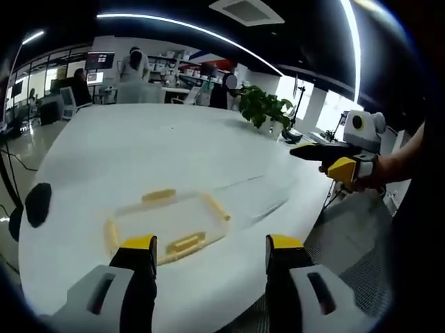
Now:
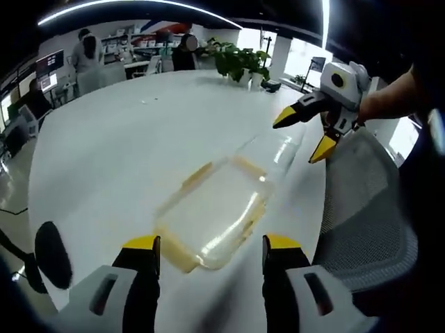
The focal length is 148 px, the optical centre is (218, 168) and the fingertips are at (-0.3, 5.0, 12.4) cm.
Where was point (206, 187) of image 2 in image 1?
[164, 210]
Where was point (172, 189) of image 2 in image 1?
[138, 201]
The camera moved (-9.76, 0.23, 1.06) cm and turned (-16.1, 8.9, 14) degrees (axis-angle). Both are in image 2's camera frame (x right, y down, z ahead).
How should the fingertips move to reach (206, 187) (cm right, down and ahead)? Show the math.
Same point in image 1: (164, 210)
Lens distortion: small
Without the rotation = (164, 210) rotated by (16.1, -8.9, -14) degrees = (147, 184)
Disparity in x = 147 − 206 = -59 px
Pixels from centre = 147 − 218 = -71 px
Depth = (focal length × move right − pixels from centre × move ahead) / disparity = (148 × (-9.76) − (-71) × 1.06) / (-59) = (-1444.48 − (-75.26)) / (-59) = -1369.22 / (-59) = 23.2 cm
Right of the camera ≈ -1.8 cm
Down from the camera ≈ 3.1 cm
Offset = (right, down, depth) − fingertips = (-1.8, 3.1, 23.2) − (-0.3, 5.0, 12.4) = (-1.5, -1.9, 10.8) cm
Is that point where the fingertips would close? no
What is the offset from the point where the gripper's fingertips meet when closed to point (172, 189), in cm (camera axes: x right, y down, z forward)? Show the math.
Same point in image 1: (138, 201)
Lens distortion: too large to triangulate
Depth by eye ≈ 20.9 cm
Right of the camera ≈ -6.8 cm
Down from the camera ≈ 3.2 cm
Offset = (right, down, depth) − fingertips = (-6.8, 3.2, 20.9) − (-0.3, 5.0, 12.4) = (-6.5, -1.8, 8.5) cm
Is that point where the fingertips would close? no
